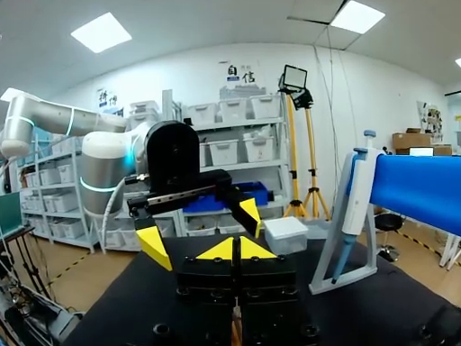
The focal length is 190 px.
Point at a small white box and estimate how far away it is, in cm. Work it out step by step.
Pixel: (222, 150)
Endpoints: (211, 154), (237, 151)
Size in the image = sqrt((237 - 211)^2 + (154 - 151)^2) = 26 px
Physical size ≈ 25.3 cm
Depth = focal length * physical size / size in the image = 190 * 25.3 / 26 = 184.9 cm
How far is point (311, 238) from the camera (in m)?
0.491
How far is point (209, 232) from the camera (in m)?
1.920
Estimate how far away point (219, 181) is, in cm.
23.9
